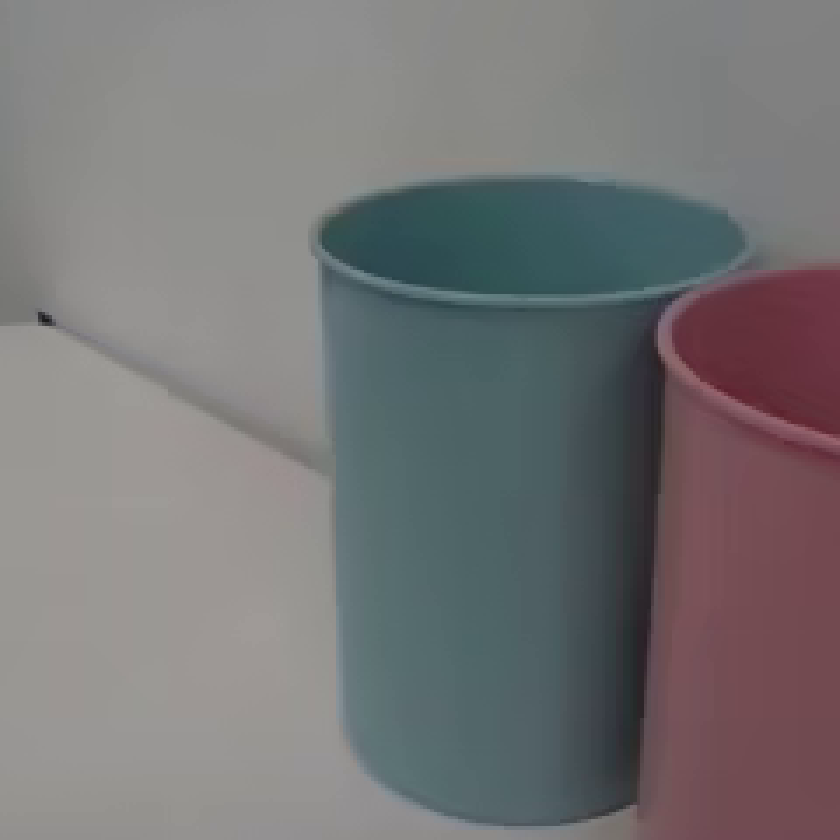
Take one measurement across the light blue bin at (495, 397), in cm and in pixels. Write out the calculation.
Actual size ≈ 26.5 cm
Opposite edges: (532, 180), (532, 820)
Size in pixels = 820 - 180 = 640 px
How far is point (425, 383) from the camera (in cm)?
47.0
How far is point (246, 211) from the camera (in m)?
0.84
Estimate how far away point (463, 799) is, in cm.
55.3
